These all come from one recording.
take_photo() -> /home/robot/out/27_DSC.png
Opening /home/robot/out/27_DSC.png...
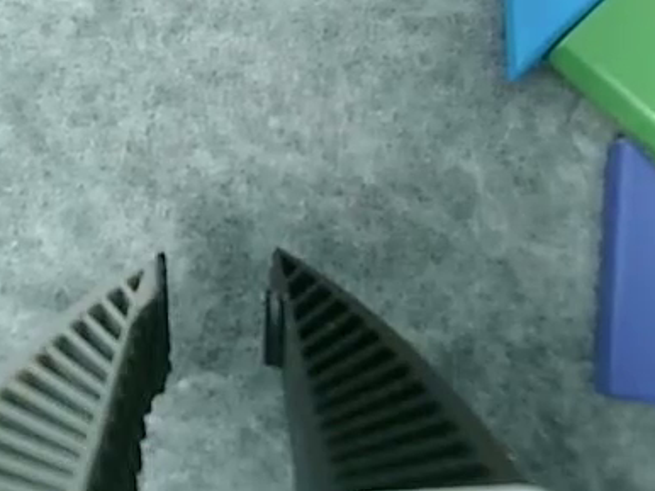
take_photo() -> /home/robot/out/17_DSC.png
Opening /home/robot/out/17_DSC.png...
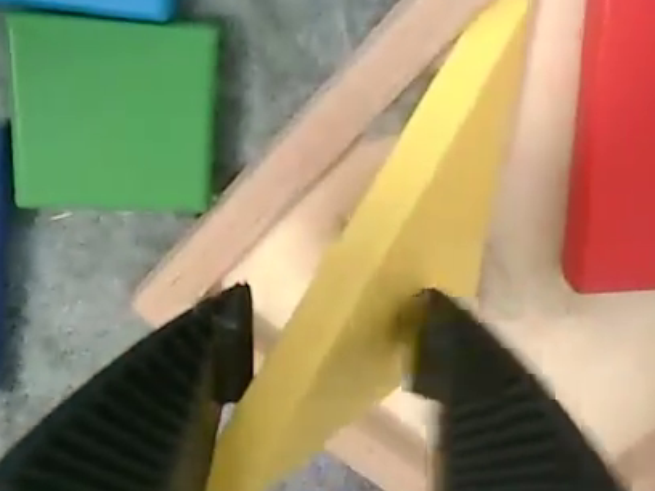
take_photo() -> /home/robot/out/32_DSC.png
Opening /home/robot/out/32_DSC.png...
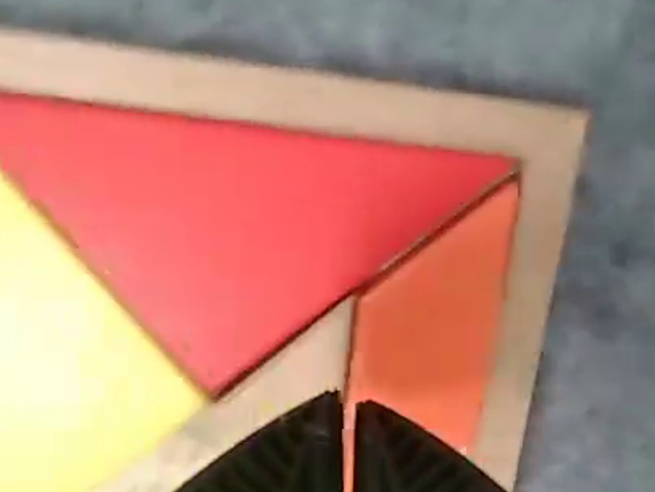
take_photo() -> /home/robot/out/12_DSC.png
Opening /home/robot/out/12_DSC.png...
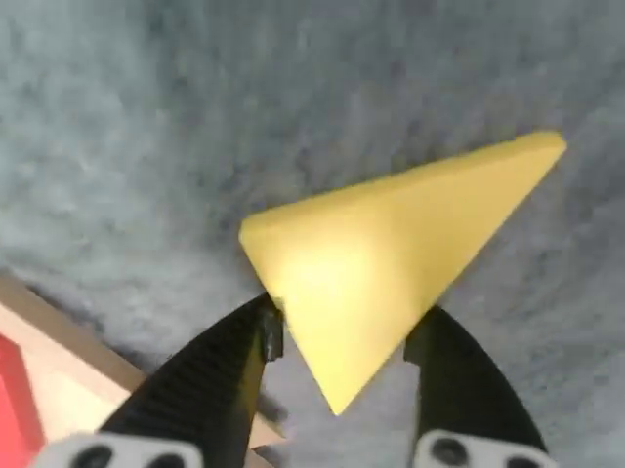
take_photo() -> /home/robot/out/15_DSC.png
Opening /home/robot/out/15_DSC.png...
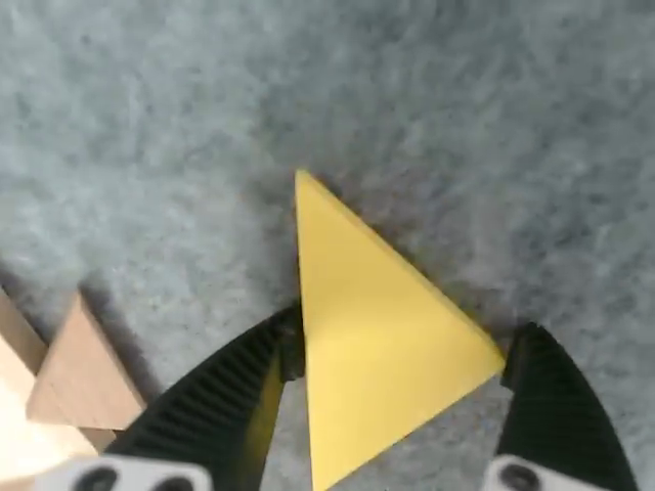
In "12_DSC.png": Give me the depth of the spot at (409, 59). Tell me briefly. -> Around 9 centimetres.
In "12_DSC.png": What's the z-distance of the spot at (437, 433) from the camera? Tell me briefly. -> Roughly 8 centimetres from the viewpoint.
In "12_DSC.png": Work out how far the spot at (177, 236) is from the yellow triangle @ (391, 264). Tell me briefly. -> ~5 centimetres
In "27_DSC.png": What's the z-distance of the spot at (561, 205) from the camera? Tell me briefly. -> Around 16 centimetres.
